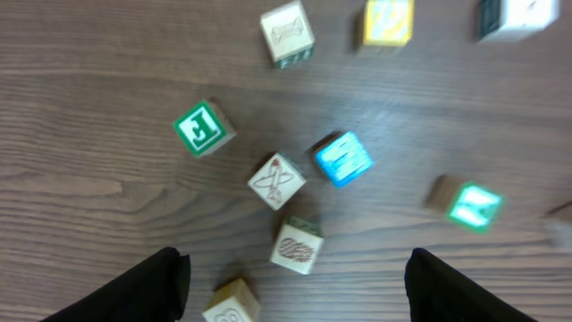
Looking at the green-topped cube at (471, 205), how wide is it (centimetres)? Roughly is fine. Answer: 3 centimetres.
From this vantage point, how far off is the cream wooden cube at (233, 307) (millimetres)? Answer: 218 millimetres.
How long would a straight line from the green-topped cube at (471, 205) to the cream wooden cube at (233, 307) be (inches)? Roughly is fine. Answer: 7 inches.
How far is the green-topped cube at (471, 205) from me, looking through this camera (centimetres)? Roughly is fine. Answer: 20 centimetres.
